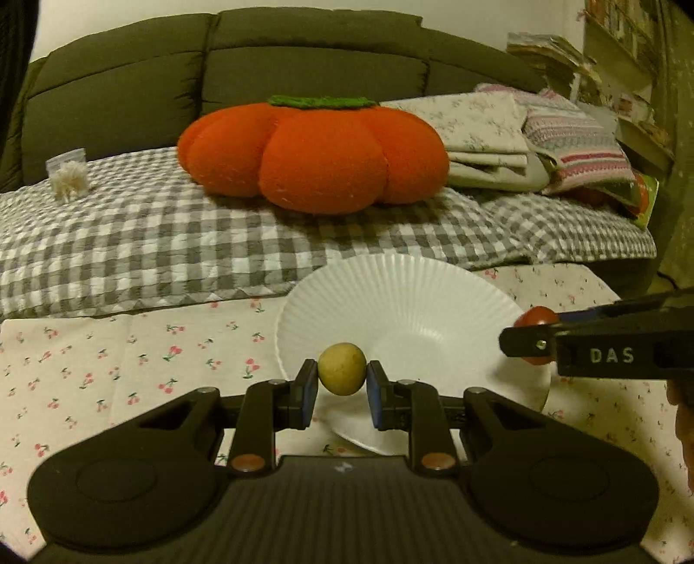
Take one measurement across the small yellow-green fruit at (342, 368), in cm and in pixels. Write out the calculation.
Actual size ≈ 2.5 cm
Opposite edges: (342, 342), (342, 396)
Size in the image = 396 - 342 = 54 px
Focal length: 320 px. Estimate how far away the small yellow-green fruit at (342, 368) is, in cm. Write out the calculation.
Depth = focal length * actual size / size in the image = 320 * 2.5 / 54 = 14.8 cm
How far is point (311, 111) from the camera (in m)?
0.33
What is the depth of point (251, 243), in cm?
30.5
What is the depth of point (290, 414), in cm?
9.9
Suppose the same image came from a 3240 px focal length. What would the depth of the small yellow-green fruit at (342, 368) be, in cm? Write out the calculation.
Depth = focal length * actual size / size in the image = 3240 * 2.5 / 54 = 150.0 cm
